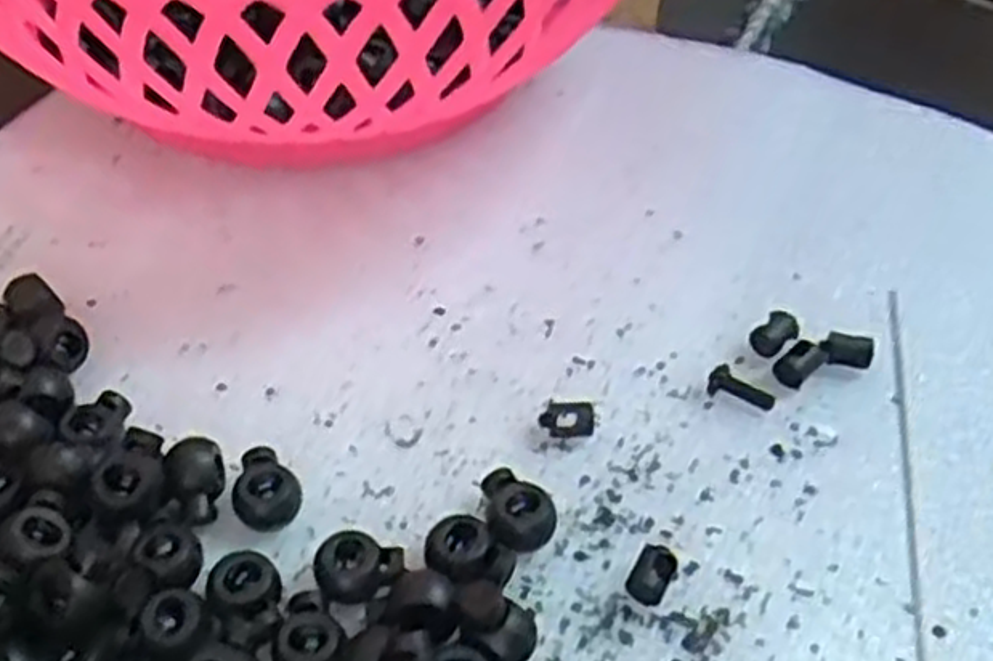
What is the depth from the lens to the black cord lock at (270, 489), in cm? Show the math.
Edges: (265, 447), (265, 532)
Physical size across the view ~ 2.2 cm
Size in the image = 532 - 447 = 85 px
Focal length ~ 1100 px
Depth = focal length * physical size / size in the image = 1100 * 2.2 / 85 = 28.5 cm
